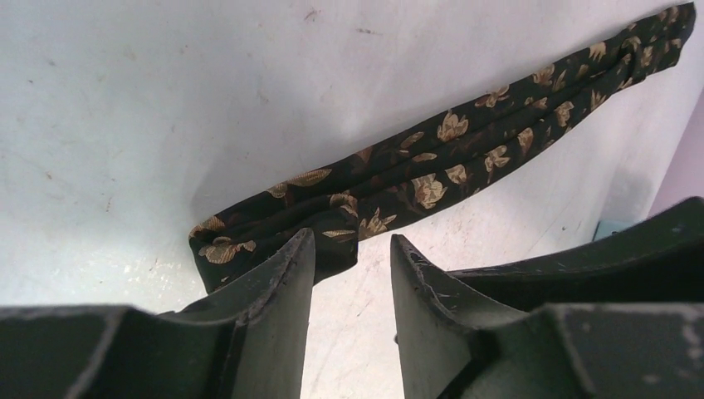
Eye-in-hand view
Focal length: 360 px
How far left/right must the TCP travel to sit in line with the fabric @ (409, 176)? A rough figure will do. right 4 cm
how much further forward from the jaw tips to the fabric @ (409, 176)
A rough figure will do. 7 cm
